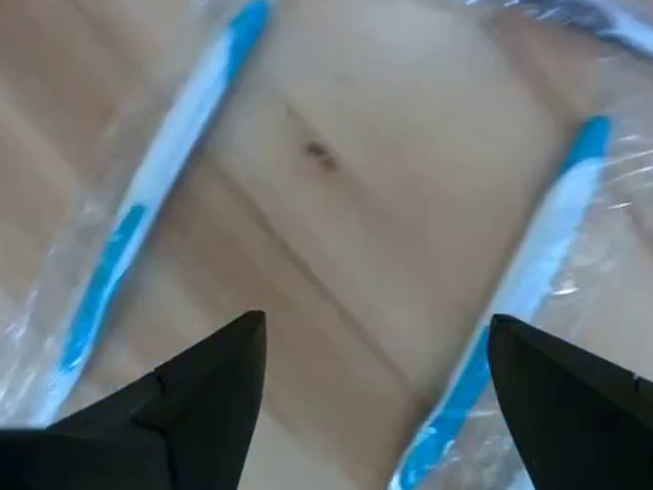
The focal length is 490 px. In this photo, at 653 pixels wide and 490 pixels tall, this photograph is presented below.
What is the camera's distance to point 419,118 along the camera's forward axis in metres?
0.129

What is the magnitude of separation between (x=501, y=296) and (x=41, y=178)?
0.137m

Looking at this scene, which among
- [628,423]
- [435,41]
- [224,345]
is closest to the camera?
[628,423]

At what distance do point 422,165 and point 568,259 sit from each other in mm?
49

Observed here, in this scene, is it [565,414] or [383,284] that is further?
[383,284]

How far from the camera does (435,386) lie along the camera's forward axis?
0.477ft

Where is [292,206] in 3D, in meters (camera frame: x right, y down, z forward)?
(-0.010, -0.011, 0.137)

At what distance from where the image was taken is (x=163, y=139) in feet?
0.432

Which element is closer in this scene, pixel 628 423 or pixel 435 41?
pixel 628 423

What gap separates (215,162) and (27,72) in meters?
0.057

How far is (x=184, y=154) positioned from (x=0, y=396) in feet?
0.339

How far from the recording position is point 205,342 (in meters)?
0.087

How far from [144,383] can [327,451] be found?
97mm

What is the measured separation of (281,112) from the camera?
0.131 m

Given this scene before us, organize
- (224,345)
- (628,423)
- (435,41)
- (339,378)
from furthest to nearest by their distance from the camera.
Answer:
(339,378), (435,41), (224,345), (628,423)

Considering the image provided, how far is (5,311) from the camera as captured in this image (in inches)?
5.92

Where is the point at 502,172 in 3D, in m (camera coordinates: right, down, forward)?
(0.048, -0.020, 0.131)

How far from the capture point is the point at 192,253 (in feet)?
0.466

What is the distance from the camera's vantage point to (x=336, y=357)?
146 millimetres

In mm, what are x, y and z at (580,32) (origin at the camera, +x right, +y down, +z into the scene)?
(64, -54, 121)

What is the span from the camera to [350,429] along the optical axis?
151mm

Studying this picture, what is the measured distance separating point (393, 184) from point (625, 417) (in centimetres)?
8.4

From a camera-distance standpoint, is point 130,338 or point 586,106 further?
point 130,338
